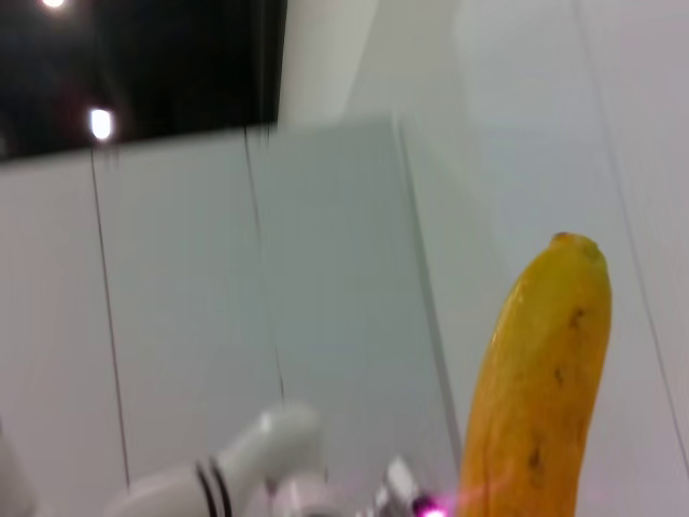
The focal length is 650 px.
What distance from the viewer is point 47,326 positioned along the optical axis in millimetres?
1538

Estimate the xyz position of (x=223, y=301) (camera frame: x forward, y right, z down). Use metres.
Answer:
(1.549, -0.304, 0.095)

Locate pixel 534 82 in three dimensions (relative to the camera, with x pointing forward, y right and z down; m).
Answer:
(0.902, 0.251, -0.246)

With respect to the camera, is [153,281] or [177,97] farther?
[177,97]

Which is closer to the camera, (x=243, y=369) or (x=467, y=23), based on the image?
(x=467, y=23)

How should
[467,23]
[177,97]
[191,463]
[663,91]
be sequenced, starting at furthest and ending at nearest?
[177,97] > [191,463] > [467,23] > [663,91]

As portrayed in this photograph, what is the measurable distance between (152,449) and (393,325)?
626 millimetres

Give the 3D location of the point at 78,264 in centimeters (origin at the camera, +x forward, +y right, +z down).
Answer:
(155.6, -64.8, 0.8)

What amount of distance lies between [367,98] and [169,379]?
0.90 metres

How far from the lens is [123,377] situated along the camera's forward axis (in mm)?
1529

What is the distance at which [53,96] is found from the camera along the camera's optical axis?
3.98 meters

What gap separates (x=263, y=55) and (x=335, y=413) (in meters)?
2.08

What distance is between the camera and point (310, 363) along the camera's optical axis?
153.3 cm

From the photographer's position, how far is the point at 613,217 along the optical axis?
2.530ft

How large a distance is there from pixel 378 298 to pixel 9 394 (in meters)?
0.88

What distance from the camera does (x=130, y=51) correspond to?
3.70m

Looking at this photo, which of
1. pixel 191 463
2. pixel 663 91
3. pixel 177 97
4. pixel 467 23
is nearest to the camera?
pixel 663 91

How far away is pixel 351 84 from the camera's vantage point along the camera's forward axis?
6.321 feet

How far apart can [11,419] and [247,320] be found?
581 mm

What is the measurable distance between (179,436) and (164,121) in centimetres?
287.1

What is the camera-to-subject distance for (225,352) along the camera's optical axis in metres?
1.54

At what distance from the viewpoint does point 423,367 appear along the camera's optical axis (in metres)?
1.52

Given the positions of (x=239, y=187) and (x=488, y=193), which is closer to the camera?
(x=488, y=193)
